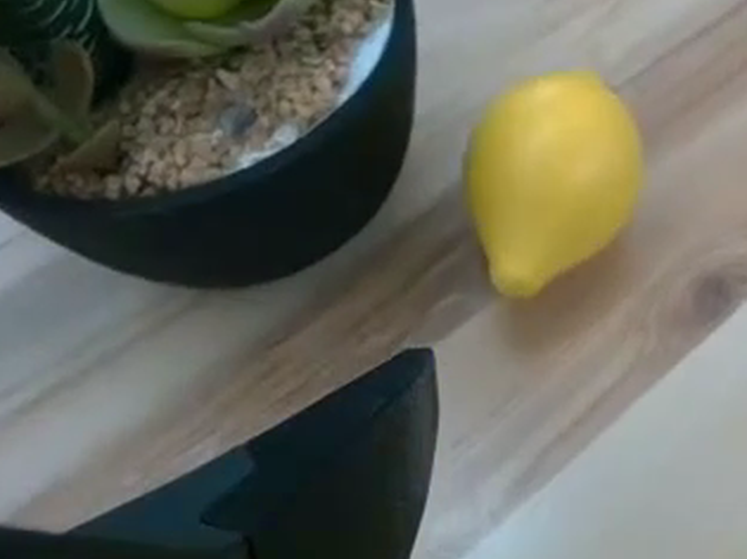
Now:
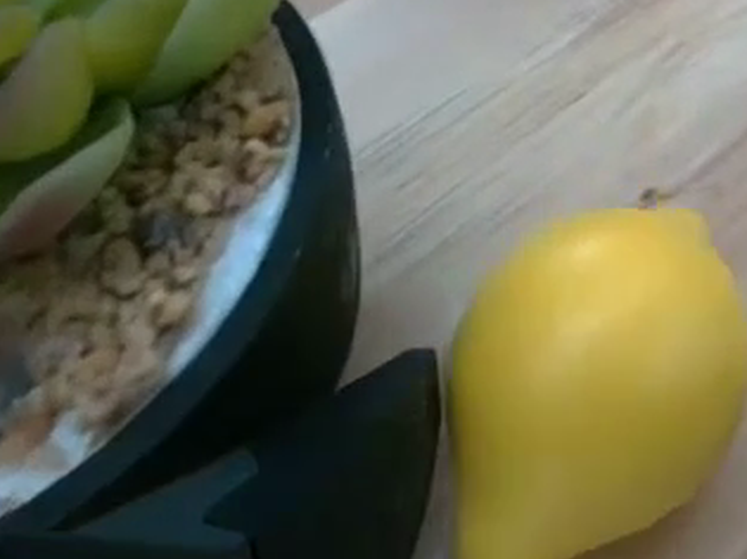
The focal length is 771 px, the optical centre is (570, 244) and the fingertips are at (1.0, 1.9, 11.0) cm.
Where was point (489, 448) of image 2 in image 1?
[496, 188]
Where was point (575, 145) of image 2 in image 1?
[550, 60]
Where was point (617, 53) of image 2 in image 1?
[580, 4]
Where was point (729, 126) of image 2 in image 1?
[654, 50]
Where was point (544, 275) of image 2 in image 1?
[528, 105]
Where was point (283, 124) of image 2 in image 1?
out of view
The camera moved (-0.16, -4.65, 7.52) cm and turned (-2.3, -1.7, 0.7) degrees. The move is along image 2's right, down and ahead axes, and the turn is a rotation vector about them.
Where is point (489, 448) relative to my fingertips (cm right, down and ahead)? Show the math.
Match in image 1: (496, 188)
Lens distortion: small
With the camera's turn undone = (496, 188) rotated by (2.3, 1.7, -0.7) degrees = (518, 158)
Disparity in y = 158 - 448 = -290 px
Pixels from centre = 158 - 244 = -86 px
Depth = (focal length * move down - pixels from centre * move ahead) / disparity = (771 * (-4.65) - (-86) * 7.52) / (-290) = (-3585.15 - (-646.72)) / (-290) = -2938.43 / (-290) = 10.1 cm
Right of the camera = (x - centre x) * depth / focal length = (489 - 570) * 10.1 / 771 = -1.1 cm
Down from the camera = (y - centre y) * depth / focal length = (448 - 244) * 10.1 / 771 = 2.7 cm
Offset = (right, down, depth) - fingertips = (-1.1, 2.7, 10.1) - (1.0, 1.9, 11.0) = (-2.1, 0.8, -0.9) cm
Is that point where the fingertips would close? maybe
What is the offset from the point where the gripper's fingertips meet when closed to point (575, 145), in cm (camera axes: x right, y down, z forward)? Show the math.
Match in image 1: (550, 60)
Lens distortion: small
With the camera's turn undone = (550, 60) rotated by (2.3, 1.7, -0.7) degrees = (570, 27)
Disparity in y = 27 - 145 = -118 px
Pixels from centre = 27 - 244 = -217 px
Depth = (focal length * move down - pixels from centre * move ahead) / disparity = (771 * (-4.65) - (-217) * 7.52) / (-118) = (-3585.15 - (-1631.84)) / (-118) = -1953.31 / (-118) = 16.6 cm
Right of the camera = (x - centre x) * depth / focal length = (575 - 570) * 16.6 / 771 = 0.1 cm
Down from the camera = (y - centre y) * depth / focal length = (145 - 244) * 16.6 / 771 = -2.1 cm
Offset = (right, down, depth) - fingertips = (0.1, -2.1, 16.6) - (1.0, 1.9, 11.0) = (-0.9, -4.0, 5.6) cm
Is that point where the fingertips would close? no
